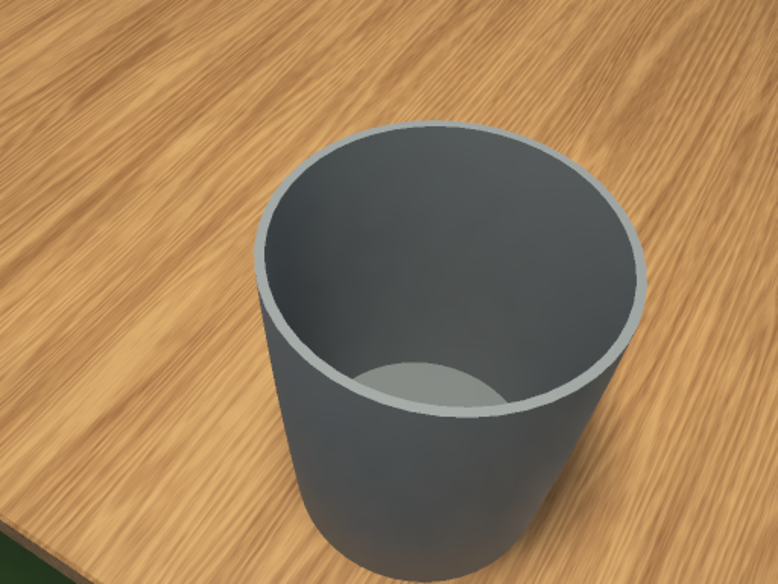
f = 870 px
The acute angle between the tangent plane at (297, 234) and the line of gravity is 2°.
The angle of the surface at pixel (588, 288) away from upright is 2°.
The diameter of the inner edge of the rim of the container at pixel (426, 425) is 13.3 cm.
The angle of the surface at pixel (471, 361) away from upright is 4°.
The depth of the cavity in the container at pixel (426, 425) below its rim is 15.7 cm.
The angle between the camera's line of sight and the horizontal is 51°.
